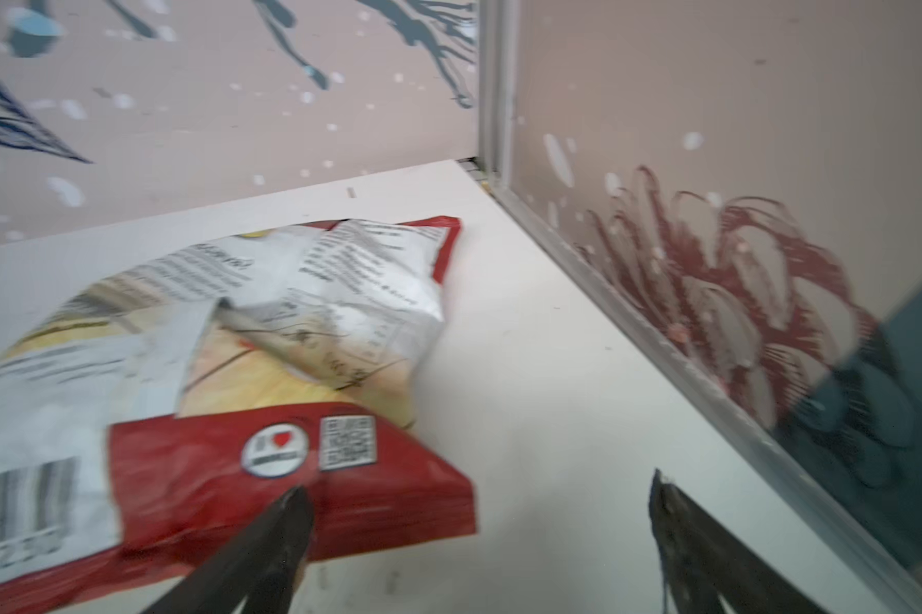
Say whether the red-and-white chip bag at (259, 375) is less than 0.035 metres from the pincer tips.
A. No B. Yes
A.
